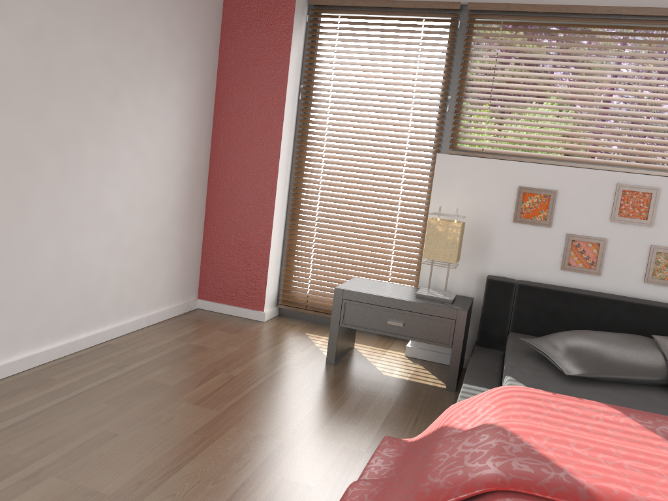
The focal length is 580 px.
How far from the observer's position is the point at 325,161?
12.4 ft

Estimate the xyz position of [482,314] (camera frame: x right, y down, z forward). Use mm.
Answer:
(798, 345, 3110)

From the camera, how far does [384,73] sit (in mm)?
3669

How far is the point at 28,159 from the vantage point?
2437mm

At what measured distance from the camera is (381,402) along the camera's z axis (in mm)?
2695

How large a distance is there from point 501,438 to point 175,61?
2.71 meters

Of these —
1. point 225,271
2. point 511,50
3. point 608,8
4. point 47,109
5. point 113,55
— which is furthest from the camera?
point 225,271

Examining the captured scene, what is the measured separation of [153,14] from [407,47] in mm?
1515

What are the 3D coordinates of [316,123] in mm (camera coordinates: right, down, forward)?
(-117, -825, 3764)

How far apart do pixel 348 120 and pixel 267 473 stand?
2.38 metres

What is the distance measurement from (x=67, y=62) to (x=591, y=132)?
9.12 feet

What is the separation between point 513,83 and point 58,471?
300 cm

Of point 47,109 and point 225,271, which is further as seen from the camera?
point 225,271

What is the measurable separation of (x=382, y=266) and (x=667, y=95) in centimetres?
187

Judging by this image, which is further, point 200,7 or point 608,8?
point 200,7

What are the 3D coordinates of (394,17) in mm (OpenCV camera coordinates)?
(377, -1458, 3617)

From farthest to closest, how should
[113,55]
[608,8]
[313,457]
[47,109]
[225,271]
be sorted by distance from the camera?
[225,271] → [608,8] → [113,55] → [47,109] → [313,457]

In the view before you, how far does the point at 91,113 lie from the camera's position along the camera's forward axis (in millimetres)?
2746

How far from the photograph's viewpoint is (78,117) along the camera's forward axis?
2.67 m

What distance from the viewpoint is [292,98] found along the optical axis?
12.2ft

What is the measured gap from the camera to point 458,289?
3.32 m

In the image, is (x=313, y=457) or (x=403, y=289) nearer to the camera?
(x=313, y=457)

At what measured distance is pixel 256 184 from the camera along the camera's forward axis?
3.75 meters
